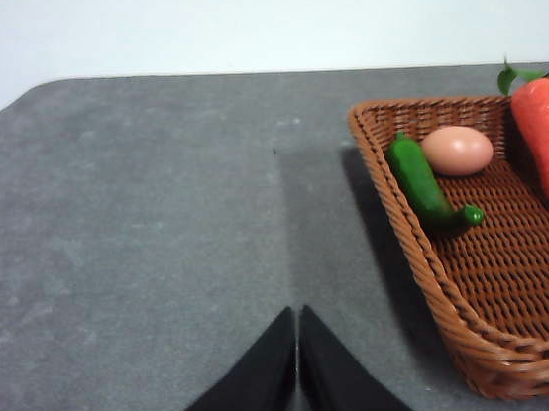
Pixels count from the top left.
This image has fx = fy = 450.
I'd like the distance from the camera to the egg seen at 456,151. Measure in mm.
Around 372 mm.
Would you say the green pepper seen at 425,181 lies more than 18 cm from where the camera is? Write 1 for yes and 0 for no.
1
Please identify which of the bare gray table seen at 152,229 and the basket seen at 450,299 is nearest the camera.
The basket.
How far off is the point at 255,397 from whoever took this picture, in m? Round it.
Around 0.08 m.
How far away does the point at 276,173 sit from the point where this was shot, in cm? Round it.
Around 44 cm.
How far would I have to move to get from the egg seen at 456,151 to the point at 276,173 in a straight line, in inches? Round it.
Around 6 in.
